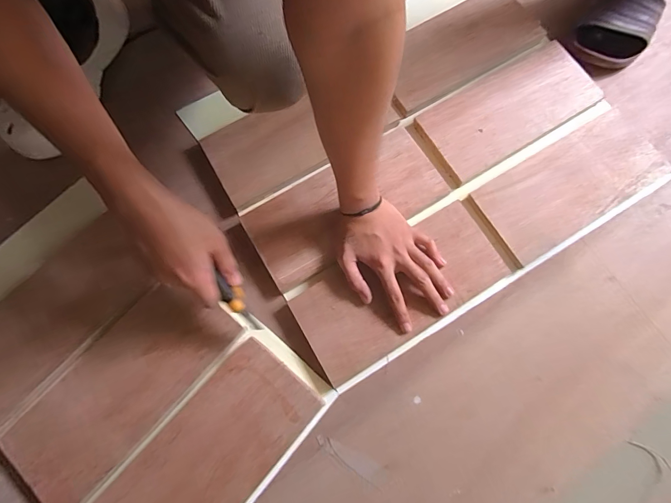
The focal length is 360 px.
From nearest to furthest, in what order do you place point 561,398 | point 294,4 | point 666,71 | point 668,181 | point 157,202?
point 294,4 < point 157,202 < point 561,398 < point 668,181 < point 666,71

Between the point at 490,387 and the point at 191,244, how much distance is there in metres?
0.37

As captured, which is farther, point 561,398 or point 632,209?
point 632,209

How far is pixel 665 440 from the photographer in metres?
0.41

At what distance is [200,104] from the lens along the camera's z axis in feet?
1.81

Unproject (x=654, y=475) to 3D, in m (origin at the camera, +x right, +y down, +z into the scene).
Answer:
(0.361, 0.252, 0.399)

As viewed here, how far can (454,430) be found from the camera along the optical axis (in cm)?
42.6

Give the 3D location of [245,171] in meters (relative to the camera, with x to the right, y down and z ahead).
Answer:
(-0.122, -0.109, 0.497)

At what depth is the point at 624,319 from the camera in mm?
447

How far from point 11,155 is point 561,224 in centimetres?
81.8

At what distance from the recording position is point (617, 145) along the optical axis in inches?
18.88

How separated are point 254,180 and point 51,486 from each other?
0.40 meters

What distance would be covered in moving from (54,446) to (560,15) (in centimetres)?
89.0

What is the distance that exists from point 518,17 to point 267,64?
1.583 feet

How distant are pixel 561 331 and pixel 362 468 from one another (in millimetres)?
295

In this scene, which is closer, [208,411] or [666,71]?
[208,411]

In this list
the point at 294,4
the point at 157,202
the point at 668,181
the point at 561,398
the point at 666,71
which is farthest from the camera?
the point at 666,71

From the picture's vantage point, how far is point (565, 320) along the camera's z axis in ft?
1.48

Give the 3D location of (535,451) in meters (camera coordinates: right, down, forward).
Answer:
(0.230, 0.229, 0.413)

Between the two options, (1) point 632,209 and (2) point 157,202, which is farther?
(1) point 632,209

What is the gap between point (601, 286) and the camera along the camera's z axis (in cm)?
46.0

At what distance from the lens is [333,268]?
18.04 inches

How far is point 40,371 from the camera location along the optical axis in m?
0.45
